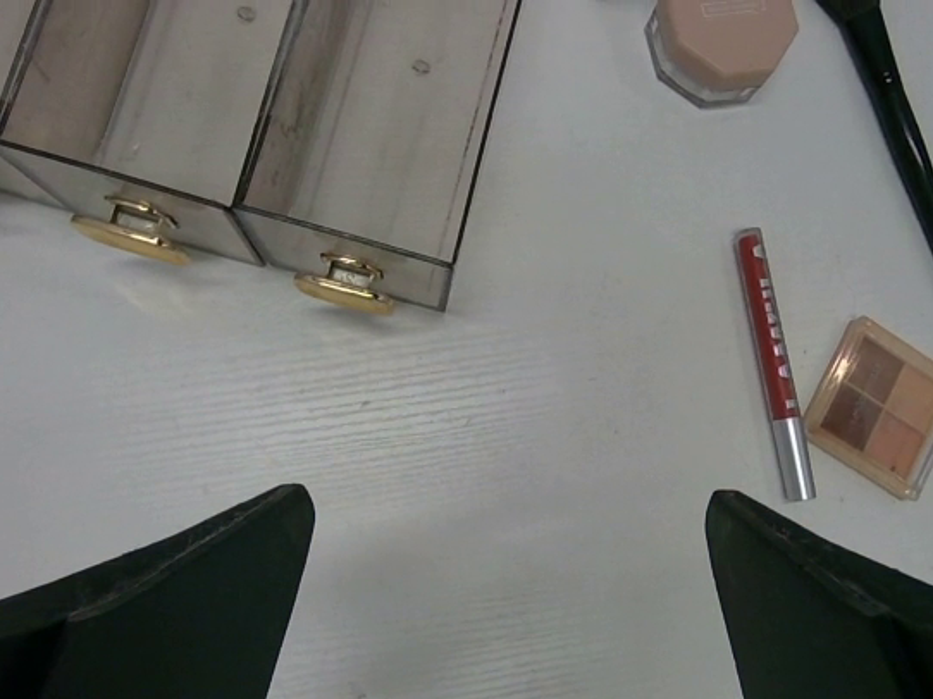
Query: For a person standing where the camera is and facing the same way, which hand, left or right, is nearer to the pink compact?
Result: Right
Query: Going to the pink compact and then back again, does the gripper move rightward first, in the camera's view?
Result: Yes
